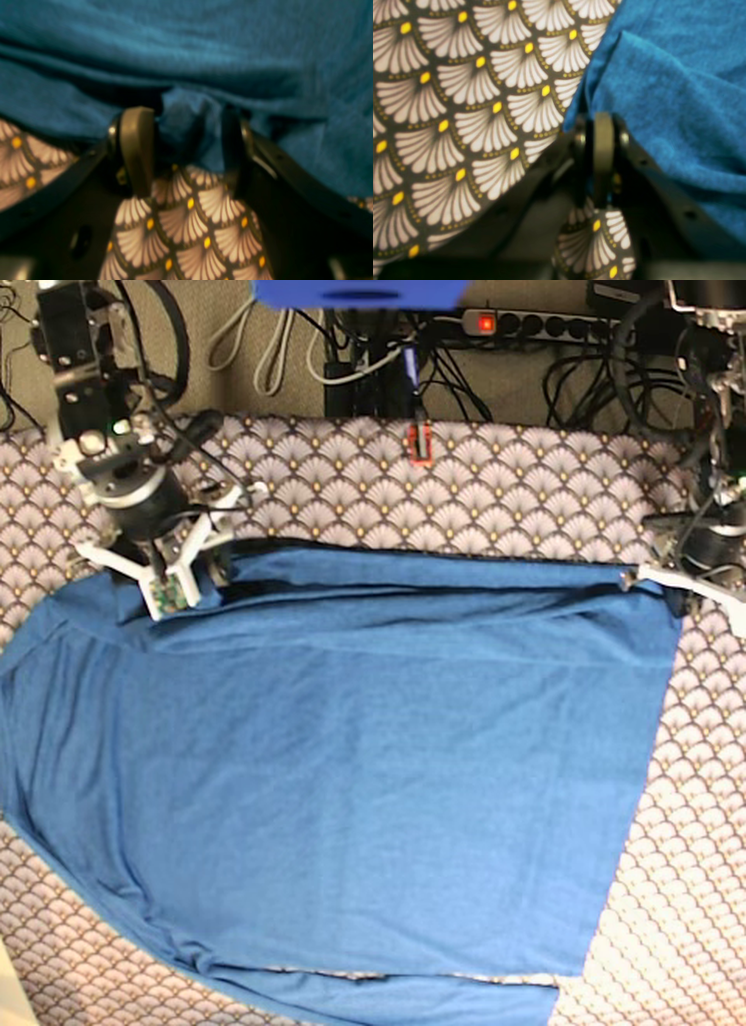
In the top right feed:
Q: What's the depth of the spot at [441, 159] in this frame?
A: around 5.0 in
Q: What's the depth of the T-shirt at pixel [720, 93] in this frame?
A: around 5.2 in
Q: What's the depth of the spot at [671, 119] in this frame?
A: around 5.1 in
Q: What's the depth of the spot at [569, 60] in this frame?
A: around 5.4 in
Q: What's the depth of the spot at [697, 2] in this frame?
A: around 5.7 in
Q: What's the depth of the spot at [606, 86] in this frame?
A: around 5.1 in
